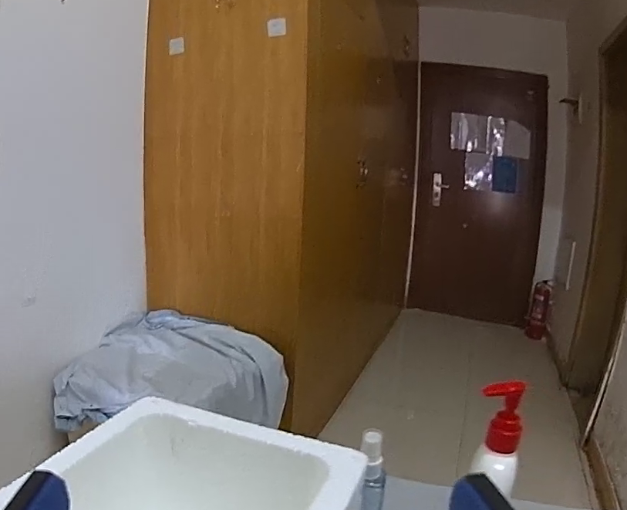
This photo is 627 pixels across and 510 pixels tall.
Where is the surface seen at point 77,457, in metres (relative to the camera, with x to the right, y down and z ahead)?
(-0.148, 0.123, 0.250)

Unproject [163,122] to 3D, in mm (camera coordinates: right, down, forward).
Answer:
(-495, -470, 1526)

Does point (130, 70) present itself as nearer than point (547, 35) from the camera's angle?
Yes

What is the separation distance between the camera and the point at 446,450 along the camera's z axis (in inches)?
72.84

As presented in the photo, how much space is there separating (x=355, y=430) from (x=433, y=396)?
0.588 m

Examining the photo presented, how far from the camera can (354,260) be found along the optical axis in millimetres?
2099

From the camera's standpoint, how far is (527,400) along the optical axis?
7.703 feet

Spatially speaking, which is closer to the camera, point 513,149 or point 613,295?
point 613,295

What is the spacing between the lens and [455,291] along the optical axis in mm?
3768

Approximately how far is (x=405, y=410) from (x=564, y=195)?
2.270 meters

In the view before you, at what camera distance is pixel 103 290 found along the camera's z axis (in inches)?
56.69

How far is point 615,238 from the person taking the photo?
2.296 m

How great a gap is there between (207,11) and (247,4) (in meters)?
0.143

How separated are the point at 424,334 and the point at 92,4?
288.7cm

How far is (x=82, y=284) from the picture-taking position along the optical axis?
1345mm

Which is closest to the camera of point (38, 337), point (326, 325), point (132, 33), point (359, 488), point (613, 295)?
point (359, 488)

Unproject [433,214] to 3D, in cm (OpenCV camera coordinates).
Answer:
(96.7, -35.0, 375.5)

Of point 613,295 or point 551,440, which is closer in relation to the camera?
point 551,440

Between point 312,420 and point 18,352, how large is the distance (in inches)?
44.94

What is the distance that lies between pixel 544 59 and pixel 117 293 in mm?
3535

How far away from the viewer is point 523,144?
3425mm

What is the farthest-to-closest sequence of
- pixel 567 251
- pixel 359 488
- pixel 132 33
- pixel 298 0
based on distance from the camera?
pixel 567 251 > pixel 132 33 > pixel 298 0 > pixel 359 488

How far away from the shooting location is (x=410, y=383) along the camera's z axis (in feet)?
8.126
